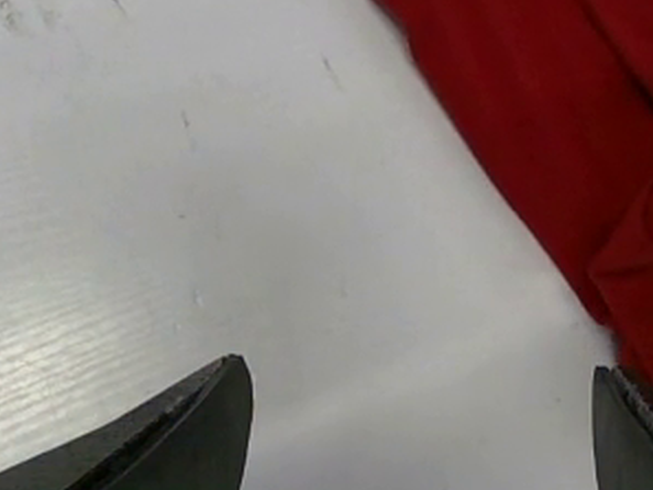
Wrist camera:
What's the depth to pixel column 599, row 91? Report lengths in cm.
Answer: approximately 38.3 cm
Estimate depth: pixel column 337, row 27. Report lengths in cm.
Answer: approximately 37.1 cm
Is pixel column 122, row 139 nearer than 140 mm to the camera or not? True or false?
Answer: false
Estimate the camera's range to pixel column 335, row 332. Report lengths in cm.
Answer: approximately 34.4 cm
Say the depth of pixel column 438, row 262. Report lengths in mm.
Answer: approximately 359 mm
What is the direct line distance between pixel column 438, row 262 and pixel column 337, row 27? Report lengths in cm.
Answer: approximately 10.9 cm
